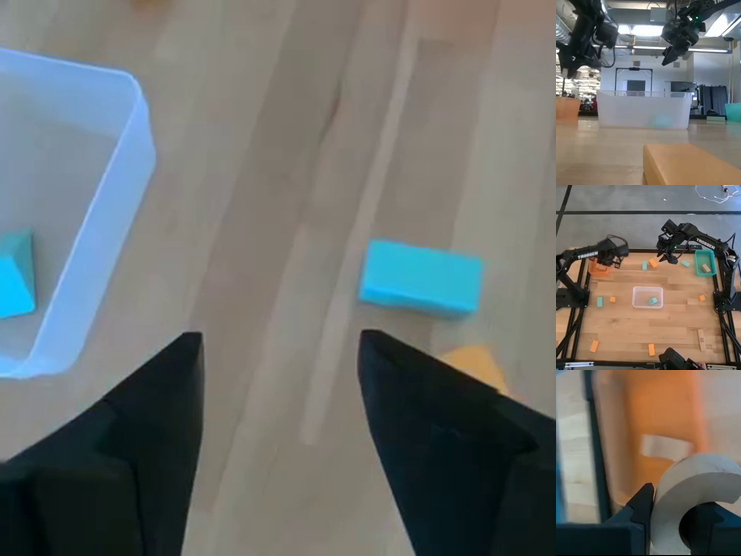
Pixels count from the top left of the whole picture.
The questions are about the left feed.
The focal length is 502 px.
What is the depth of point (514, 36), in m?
0.351
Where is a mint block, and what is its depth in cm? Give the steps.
Pixel: (422, 279)
Edges: (364, 269), (481, 287)
Size in pixels = sqrt((481 - 364)^2 + (287 - 269)^2) = 118 px
Physical size ≈ 6.4 cm
Distance from the camera = focal length * physical size / size in pixels = 502 * 6.4 / 118 = 27.2 cm
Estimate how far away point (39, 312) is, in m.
0.333
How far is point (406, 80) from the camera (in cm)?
35.1
